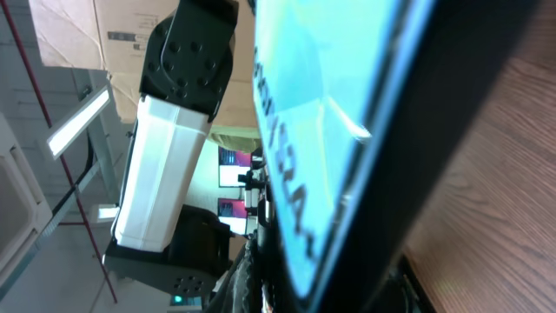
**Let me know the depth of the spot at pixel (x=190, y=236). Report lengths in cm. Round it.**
33 centimeters

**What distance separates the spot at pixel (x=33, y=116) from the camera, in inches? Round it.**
129 inches

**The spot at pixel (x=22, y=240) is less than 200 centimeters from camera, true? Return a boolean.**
false

